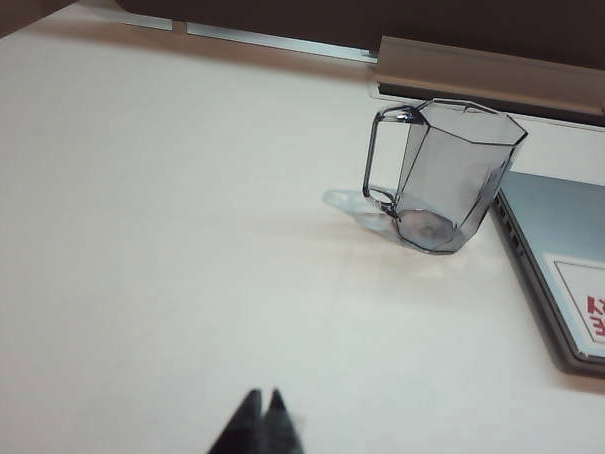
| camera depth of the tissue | no tissue in view |
